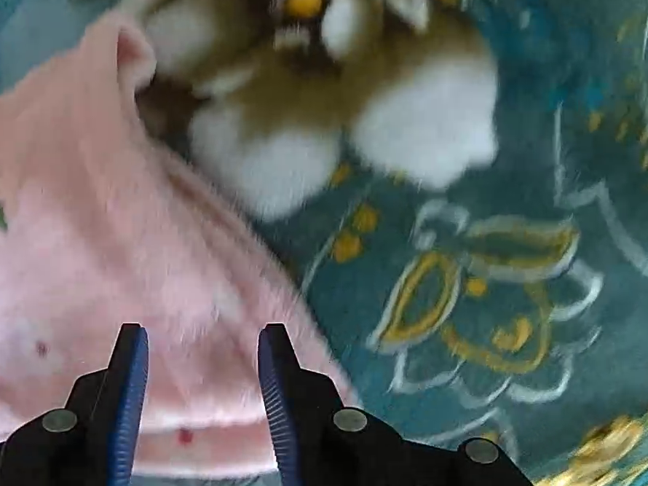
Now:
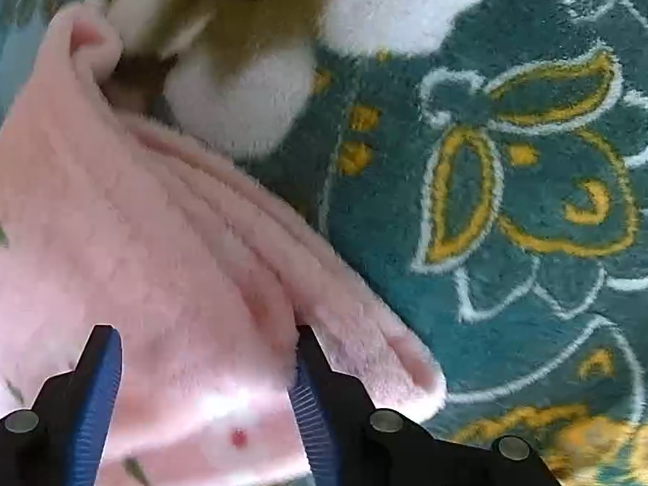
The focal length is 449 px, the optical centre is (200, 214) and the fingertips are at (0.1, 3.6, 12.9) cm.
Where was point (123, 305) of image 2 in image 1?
[112, 311]
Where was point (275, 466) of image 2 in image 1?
[216, 463]
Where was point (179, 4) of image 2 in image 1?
[226, 48]
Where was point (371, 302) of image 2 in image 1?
[329, 360]
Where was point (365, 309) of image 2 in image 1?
[323, 364]
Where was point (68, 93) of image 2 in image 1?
[108, 105]
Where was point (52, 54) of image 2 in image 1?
[100, 58]
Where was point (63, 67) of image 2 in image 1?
[109, 77]
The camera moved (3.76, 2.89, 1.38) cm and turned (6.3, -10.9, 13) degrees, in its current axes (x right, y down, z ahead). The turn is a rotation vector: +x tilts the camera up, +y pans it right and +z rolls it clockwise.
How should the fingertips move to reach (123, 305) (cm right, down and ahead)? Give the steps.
In image 1: (112, 311)
Lens distortion: small
With the camera's turn undone = (112, 311) rotated by (-6.3, 10.9, -13) degrees = (226, 370)
Parallax in x = 226 - 123 = 103 px
Pixels from centre = 226 - 200 = 26 px
Depth = (focal length * move right - pixels from centre * move ahead) / parallax = (449 * 3.76 - 26 * 1.38) / 103 = (1688.24 - 35.88) / 103 = 1652.36 / 103 = 16.0 cm
Right of the camera = (x - centre x) * depth / focal length = (123 - 200) * 16.0 / 449 = -2.7 cm
Down from the camera = (y - centre y) * depth / focal length = (305 - 214) * 16.0 / 449 = 3.2 cm
From the fingertips = (right, down, depth) - fingertips = (-2.7, 3.2, 16.0) - (0.1, 3.6, 12.9) = (-2.8, -0.4, 3.1) cm
Between the fingers? no
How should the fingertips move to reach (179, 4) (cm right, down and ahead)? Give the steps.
In image 1: (226, 48)
Lens distortion: large, but it mostly cancels out here
With the camera's turn undone = (226, 48) rotated by (-6.3, 10.9, -13) degrees = (278, 88)
Parallax in x = 278 - 179 = 99 px
Pixels from centre = 278 - 200 = 78 px
Depth = (focal length * move right - pixels from centre * move ahead) / parallax = (449 * 3.76 - 78 * 1.38) / 99 = (1688.24 - 107.64) / 99 = 1580.6 / 99 = 16.0 cm
Right of the camera ≈ -0.8 cm
Down from the camera ≈ -8.1 cm
From the fingertips = (right, down, depth) - fingertips = (-0.8, -8.1, 16.0) - (0.1, 3.6, 12.9) = (-0.9, -11.7, 3.1) cm
Between the fingers? no
